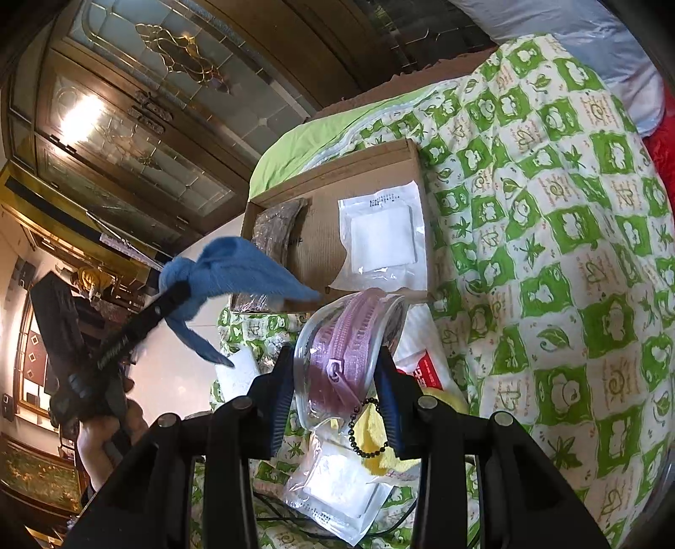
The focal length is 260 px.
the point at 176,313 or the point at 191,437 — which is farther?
the point at 176,313

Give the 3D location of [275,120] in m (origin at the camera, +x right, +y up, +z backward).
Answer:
(-0.276, 0.767, -1.011)

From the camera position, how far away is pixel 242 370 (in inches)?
13.54

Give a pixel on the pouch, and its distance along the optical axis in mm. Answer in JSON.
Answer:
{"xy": [346, 338], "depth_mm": 99}

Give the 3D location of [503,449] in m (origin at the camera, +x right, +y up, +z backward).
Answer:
(0.048, -0.046, -0.051)

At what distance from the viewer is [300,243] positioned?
0.382 meters

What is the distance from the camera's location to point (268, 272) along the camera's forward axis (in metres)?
0.235

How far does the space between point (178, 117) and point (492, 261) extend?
1431 mm

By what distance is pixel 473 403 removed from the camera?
19.1 cm

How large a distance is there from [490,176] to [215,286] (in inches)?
12.10

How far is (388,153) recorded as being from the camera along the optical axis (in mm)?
310

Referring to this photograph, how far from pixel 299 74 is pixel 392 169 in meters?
0.839

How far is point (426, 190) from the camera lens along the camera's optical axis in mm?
297

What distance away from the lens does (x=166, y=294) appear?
7.68 inches

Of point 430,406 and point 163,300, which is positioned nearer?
point 430,406

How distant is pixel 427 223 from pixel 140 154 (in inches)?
67.90

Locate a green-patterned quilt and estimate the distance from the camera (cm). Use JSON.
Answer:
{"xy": [549, 237], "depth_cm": 14.6}

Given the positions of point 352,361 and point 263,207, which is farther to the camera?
point 263,207

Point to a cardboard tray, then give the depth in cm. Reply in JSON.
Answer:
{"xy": [321, 237], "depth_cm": 36.2}

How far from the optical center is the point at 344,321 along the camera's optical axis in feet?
0.343
